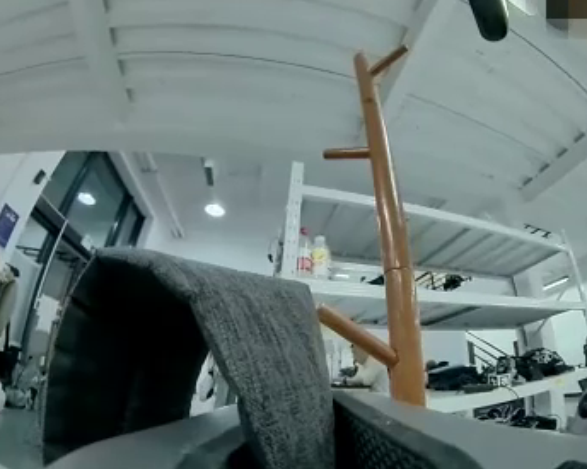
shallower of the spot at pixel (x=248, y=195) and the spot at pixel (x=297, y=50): the spot at pixel (x=297, y=50)
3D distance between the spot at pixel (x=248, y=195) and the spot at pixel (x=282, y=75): 4.13 m
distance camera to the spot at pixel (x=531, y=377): 0.87 m
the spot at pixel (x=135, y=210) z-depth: 6.10 m
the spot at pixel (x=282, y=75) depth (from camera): 1.69 m
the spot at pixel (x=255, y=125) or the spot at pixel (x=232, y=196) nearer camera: the spot at pixel (x=255, y=125)
